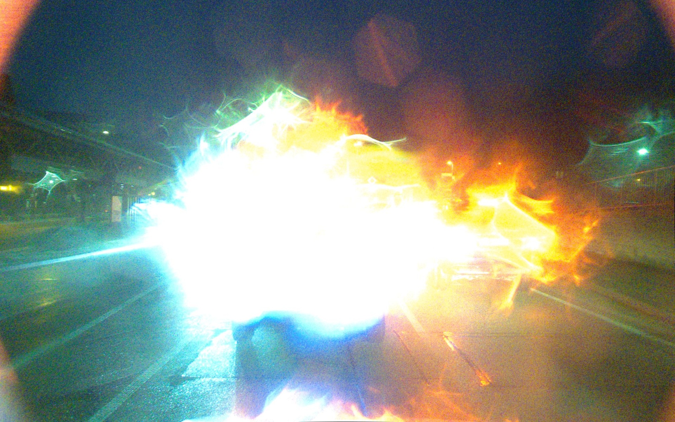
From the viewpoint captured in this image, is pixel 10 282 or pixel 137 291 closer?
pixel 137 291

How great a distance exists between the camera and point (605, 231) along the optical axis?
1812 cm

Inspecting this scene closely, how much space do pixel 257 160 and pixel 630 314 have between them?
1771 centimetres

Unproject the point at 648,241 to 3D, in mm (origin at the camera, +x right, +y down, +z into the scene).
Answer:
(8065, 849, 14995)

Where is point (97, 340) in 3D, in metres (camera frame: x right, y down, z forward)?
(-2.84, 1.46, 6.55)

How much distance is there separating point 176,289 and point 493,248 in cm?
589

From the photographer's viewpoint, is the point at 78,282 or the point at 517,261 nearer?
the point at 517,261

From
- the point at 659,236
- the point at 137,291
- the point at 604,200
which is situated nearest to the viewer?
the point at 137,291

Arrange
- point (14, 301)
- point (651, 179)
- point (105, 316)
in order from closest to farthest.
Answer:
point (105, 316)
point (14, 301)
point (651, 179)

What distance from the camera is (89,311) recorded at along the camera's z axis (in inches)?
327

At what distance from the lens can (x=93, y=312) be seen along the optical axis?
8.13 m

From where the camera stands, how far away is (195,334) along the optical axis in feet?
22.9

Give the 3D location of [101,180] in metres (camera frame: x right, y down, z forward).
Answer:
(-10.71, -1.15, 25.13)

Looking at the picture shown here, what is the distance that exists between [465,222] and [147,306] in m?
5.57

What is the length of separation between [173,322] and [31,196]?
56.0 meters

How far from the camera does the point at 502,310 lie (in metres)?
9.32

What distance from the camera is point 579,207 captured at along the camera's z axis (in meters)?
21.5

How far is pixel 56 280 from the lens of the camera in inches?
456

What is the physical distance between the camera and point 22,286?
11.2m

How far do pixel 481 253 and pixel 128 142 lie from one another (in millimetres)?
37757

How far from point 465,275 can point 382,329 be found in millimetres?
4541

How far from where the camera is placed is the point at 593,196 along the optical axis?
65.2 feet

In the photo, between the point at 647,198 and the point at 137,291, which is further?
the point at 647,198
